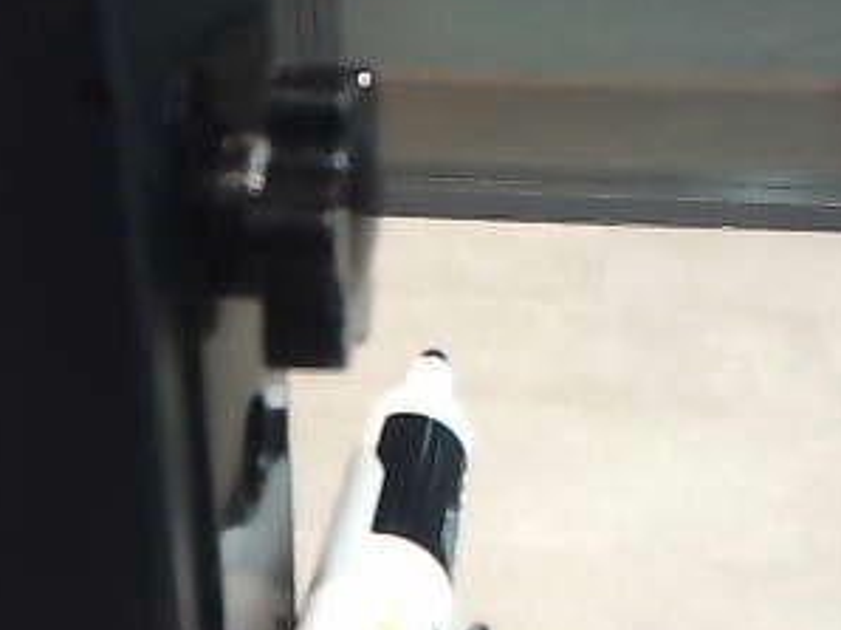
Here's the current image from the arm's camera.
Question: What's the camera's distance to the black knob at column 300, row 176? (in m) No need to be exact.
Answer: Looks like 0.09 metres.

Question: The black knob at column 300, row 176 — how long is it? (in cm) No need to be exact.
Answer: I'd guess 2 centimetres.

